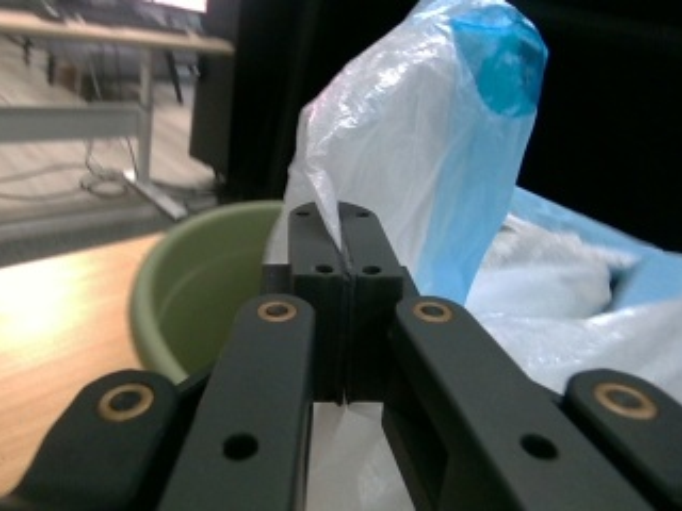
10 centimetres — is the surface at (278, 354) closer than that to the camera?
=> yep
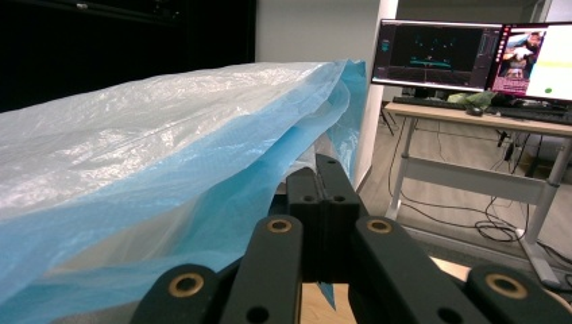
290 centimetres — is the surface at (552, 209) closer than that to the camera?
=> yep
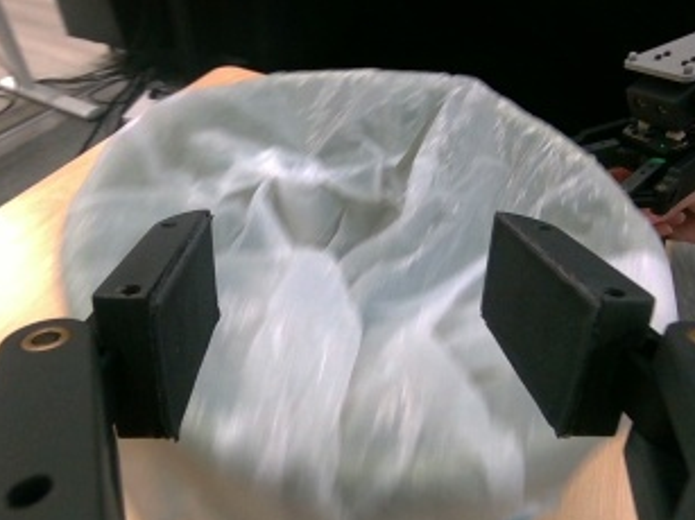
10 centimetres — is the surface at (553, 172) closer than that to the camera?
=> nope
